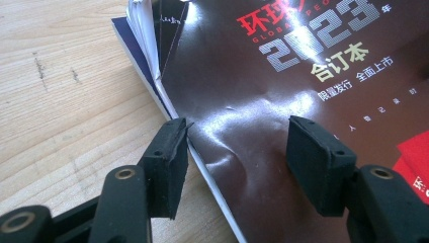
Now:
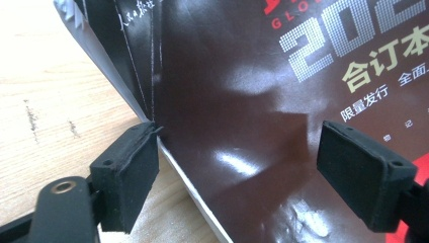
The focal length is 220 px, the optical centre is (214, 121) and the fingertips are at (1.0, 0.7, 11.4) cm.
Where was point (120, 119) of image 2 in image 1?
[118, 68]
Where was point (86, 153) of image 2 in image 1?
[87, 97]
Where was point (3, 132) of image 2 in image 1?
[17, 80]
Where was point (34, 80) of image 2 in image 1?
[41, 35]
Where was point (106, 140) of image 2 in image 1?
[104, 86]
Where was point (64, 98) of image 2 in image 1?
[67, 50]
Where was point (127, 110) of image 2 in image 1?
[125, 59]
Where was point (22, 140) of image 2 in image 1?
[33, 86]
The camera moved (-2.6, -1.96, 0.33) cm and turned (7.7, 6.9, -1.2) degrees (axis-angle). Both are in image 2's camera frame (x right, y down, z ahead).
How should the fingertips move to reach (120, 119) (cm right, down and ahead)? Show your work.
In image 1: (118, 68)
Lens distortion: small
Corrected for the turn = (118, 68) rotated by (-7.7, -6.9, 1.2) degrees = (88, 94)
Shift in x = 88 - 120 = -32 px
Pixels from centre = 88 - 214 = -126 px
Depth = (focal length * move right - pixels from centre * move ahead) / shift = (220 * (-2.6) - (-126) * 0.33) / (-32) = (-572 - (-41.58)) / (-32) = -530.42 / (-32) = 16.6 cm
Right of the camera = (x - centre x) * depth / focal length = (120 - 214) * 16.6 / 220 = -7.1 cm
Down from the camera = (y - centre y) * depth / focal length = (119 - 121) * 16.6 / 220 = -0.2 cm
From the fingertips = (right, down, depth) - fingertips = (-7.1, -0.2, 16.6) - (1.0, 0.7, 11.4) = (-8.1, -0.9, 5.2) cm
Would closing now pinch that exact spot? no
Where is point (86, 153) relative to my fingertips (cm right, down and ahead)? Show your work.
In image 1: (87, 97)
Lens distortion: small
Corrected for the turn = (87, 97) rotated by (-7.7, -6.9, 1.2) degrees = (50, 123)
Shift in x = 50 - 86 = -36 px
Pixels from centre = 50 - 214 = -164 px
Depth = (focal length * move right - pixels from centre * move ahead) / shift = (220 * (-2.6) - (-164) * 0.33) / (-36) = (-572 - (-54.12)) / (-36) = -517.88 / (-36) = 14.4 cm
Right of the camera = (x - centre x) * depth / focal length = (86 - 214) * 14.4 / 220 = -8.4 cm
Down from the camera = (y - centre y) * depth / focal length = (153 - 121) * 14.4 / 220 = 2.1 cm
From the fingertips = (right, down, depth) - fingertips = (-8.4, 2.1, 14.4) - (1.0, 0.7, 11.4) = (-9.4, 1.4, 3.0) cm
Would closing now pinch that exact spot? no
